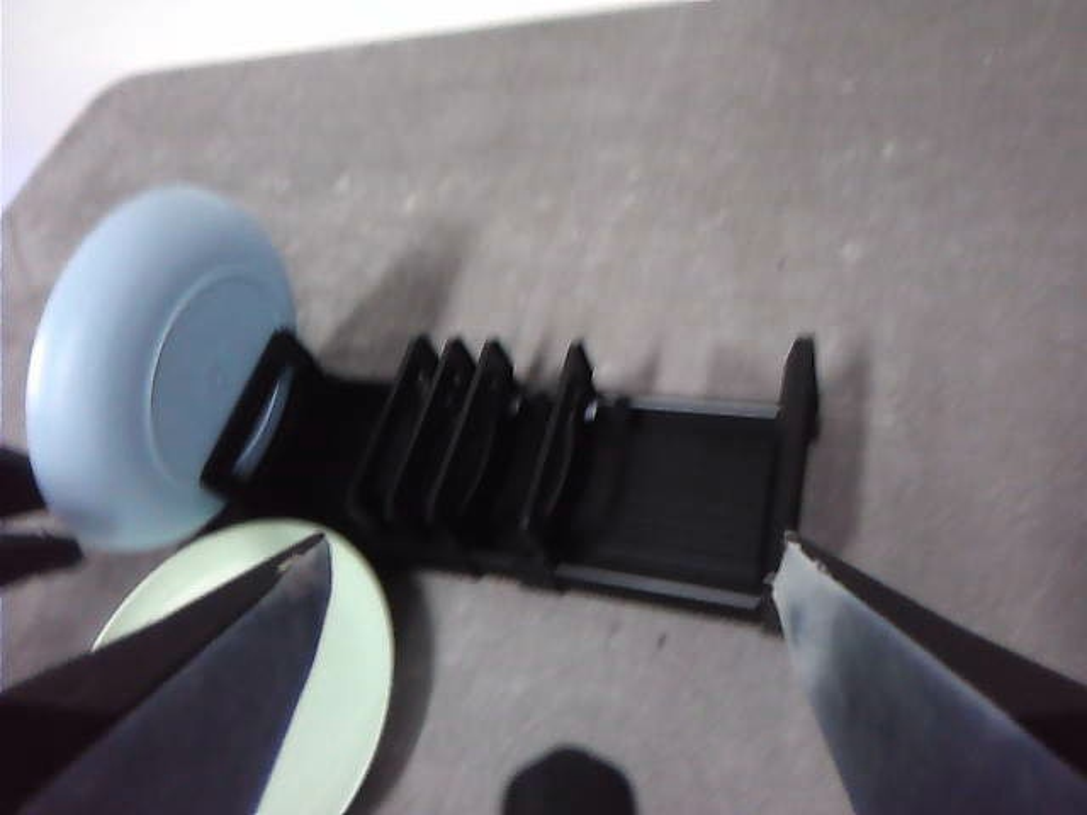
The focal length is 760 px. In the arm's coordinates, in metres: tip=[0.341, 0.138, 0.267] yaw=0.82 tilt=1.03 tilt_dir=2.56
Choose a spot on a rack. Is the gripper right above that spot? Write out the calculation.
Rack: at (563, 493)
Where the gripper would land: (714, 807)
Gap right in the picture: about -0.058 m
Gap up in the picture: about 0.143 m
Picture right, in the arm's axes = (cos(yaw), sin(yaw)) = (cos(0.82), sin(0.82)) = (0.682, 0.731)
Picture up, in the arm's axes = (-sin(yaw), cos(yaw)) = (-0.731, 0.682)
Move = gap right * picture right + gap up * picture up = -0.058 * (0.682, 0.731) + 0.143 * (-0.731, 0.682) = (-0.144, 0.055) m
Goal = tip + move = (0.341, 0.138) + (-0.144, 0.055) = (0.197, 0.193) m
Length of the move = sqrt((-0.144)^2 + 0.055^2) = 0.154 m
Lined up (within 0.02 m)? 0.154 >= 0.02, so no
